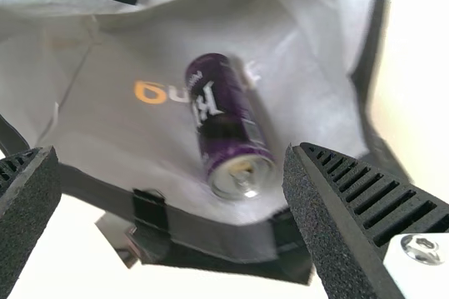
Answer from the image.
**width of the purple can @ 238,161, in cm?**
5.0

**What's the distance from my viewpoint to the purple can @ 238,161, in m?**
0.254

